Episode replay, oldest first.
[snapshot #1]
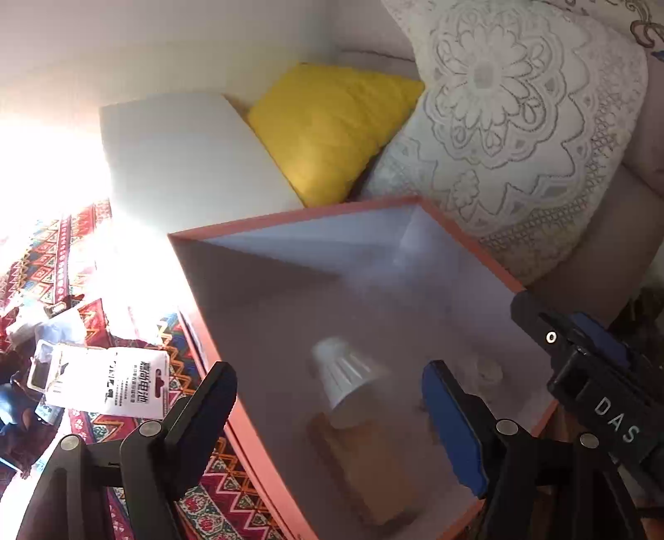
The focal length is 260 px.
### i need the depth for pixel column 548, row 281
16.0 inches

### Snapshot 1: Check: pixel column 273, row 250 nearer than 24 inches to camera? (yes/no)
Yes

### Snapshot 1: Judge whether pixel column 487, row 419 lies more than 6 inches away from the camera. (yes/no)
No

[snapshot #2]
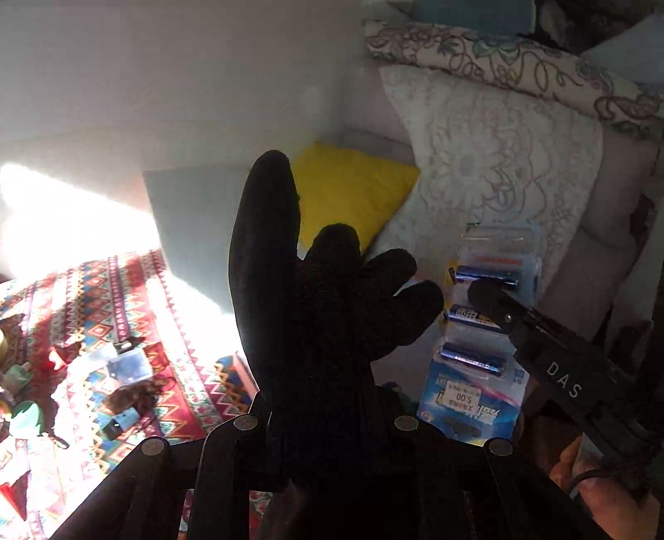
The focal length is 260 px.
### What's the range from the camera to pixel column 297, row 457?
2.6 inches

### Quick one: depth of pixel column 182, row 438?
10.6 inches

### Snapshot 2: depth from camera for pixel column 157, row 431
10.3 inches

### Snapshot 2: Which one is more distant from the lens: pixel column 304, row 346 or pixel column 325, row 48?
Pixel column 325, row 48

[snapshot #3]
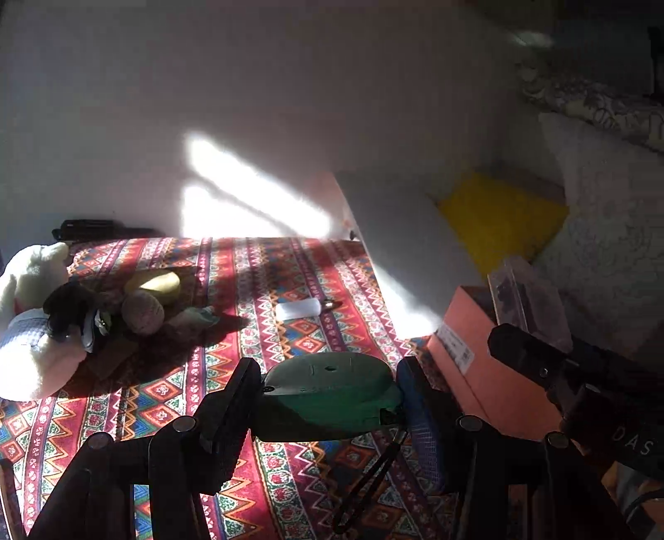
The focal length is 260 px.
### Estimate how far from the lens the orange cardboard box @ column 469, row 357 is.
13.6 inches

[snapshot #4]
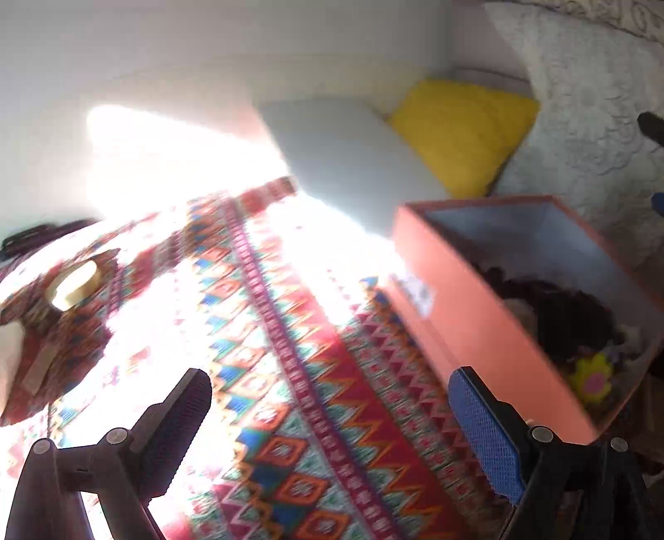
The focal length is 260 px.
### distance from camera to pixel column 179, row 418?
2.8 inches

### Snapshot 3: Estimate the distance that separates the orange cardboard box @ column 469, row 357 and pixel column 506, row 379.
3.3 inches

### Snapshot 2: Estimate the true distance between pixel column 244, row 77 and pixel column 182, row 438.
25.3 inches

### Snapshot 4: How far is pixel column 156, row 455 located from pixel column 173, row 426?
0.5 inches

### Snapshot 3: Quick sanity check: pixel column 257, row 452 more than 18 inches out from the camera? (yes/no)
No

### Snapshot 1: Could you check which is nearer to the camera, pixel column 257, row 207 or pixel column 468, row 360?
Pixel column 468, row 360

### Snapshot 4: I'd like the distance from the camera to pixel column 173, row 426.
2.6 inches

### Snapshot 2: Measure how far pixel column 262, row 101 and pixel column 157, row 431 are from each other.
25.0 inches

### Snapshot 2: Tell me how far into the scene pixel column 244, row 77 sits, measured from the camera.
16.1 inches

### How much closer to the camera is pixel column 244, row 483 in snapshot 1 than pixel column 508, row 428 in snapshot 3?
1.8 inches

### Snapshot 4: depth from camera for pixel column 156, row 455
2.1 inches

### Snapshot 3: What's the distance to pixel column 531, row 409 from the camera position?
8.3 inches

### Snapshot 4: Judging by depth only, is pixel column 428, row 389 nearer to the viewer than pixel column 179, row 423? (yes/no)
No

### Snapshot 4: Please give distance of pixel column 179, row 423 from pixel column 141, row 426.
0.6 inches

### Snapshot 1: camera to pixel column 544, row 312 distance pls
4.6 inches

